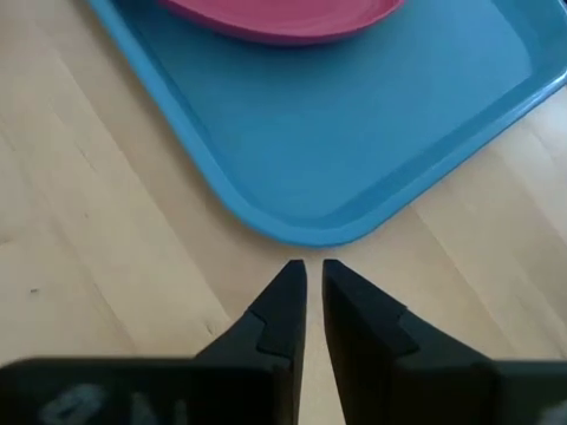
> Need depth of the spot at (126, 202) from the camera. Use a full sentence.
Measured from the camera, the spot at (126, 202) is 0.200 metres away.
> Please tell me the depth of the spot at (83, 150) as seen from the camera. Tell me briefly.
The spot at (83, 150) is at a depth of 0.204 metres.
> How far is the spot at (291, 303) from me, looking through this camera? Use a full sentence.
The camera sees the spot at (291, 303) at a depth of 0.077 metres.
> By what amount is the spot at (460, 151) deeper than the spot at (96, 314)? Use a full sentence.
With the spot at (96, 314) set to zero depth, the spot at (460, 151) sits at 0.065 metres.
> What distance separates the spot at (562, 191) from the camera? Use a full sentence.
Judging by eye, the spot at (562, 191) is 0.289 metres from the camera.
> What's the depth to the spot at (281, 234)? Use a full sentence.
From the lens, the spot at (281, 234) is about 0.202 metres away.
